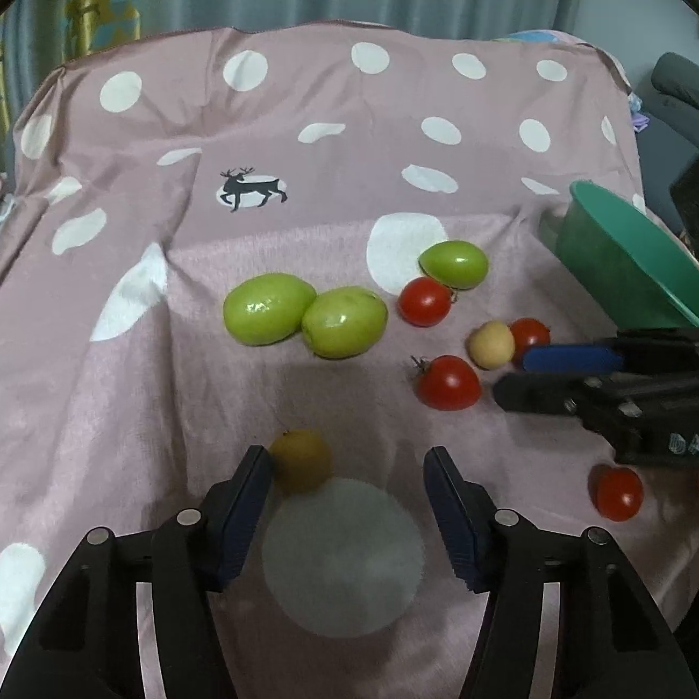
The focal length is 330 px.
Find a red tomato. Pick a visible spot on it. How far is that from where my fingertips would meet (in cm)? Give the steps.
Where the fingertips would meet: at (348, 452), depth ≈ 13.1 cm
Red tomato: at (424, 301), depth ≈ 18.1 cm
Forward = object depth − fingertip depth = 18.1 − 13.1 = 5.0 cm
Right of the fingertips ≈ 4.3 cm
Down from the fingertips ≈ -7.1 cm
Straight-line distance = √(forward² + right² + down²) = √(5.0² + 4.3² + (-7.1)²) = 9.7 cm
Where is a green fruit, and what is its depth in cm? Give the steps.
Pixel: (263, 312)
Edges: (226, 328), (311, 286)
Size in the image = √((311 − 226)² + (328 − 286)²) = 95 px
Actual size ≈ 4.9 cm
Distance = focal length × actual size / size in the image = 330 × 4.9 / 95 = 17.0 cm
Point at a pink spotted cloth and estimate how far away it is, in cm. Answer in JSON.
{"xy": [101, 394], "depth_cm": 12.4}
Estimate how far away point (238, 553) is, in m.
0.070
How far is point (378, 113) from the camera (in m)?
0.400
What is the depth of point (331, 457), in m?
0.137
